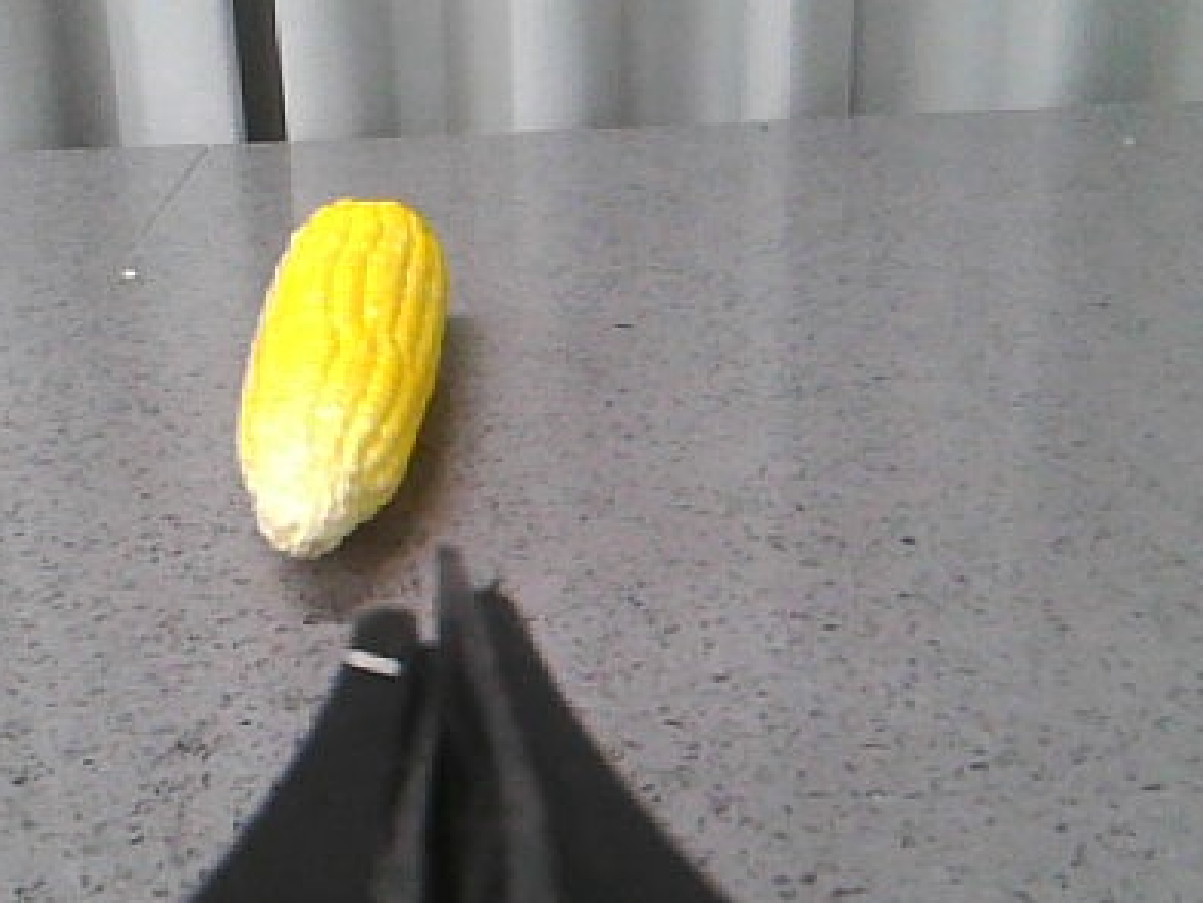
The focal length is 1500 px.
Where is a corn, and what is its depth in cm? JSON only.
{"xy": [344, 368], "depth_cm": 35.7}
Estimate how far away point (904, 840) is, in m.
0.252
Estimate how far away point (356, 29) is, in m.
0.738
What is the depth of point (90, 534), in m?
0.369
